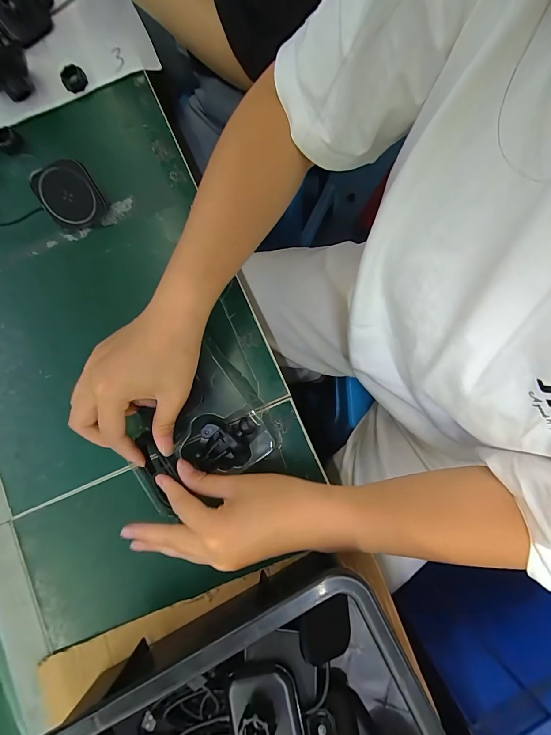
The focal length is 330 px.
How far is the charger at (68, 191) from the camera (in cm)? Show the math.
Endpoints: (49, 164), (90, 227)
Actual span: about 7.9 cm
Span in the image = sqrt((90 - 49)^2 + (227 - 164)^2) = 75 px
Depth = focal length * actual span / span in the image = 330 * 7.9 / 75 = 34.8 cm
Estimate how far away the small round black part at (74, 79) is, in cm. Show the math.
Endpoints: (73, 64), (73, 93)
Actual span: about 3.4 cm
Span in the image = 93 - 64 = 29 px
Depth = focal length * actual span / span in the image = 330 * 3.4 / 29 = 38.7 cm
